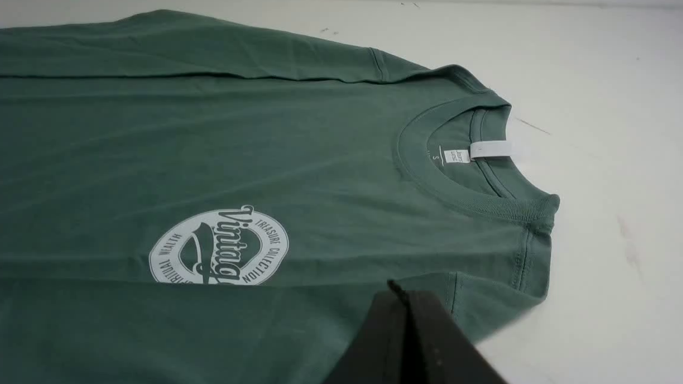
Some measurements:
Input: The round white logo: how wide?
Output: 3.1 inches
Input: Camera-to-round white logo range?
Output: 13.1 inches
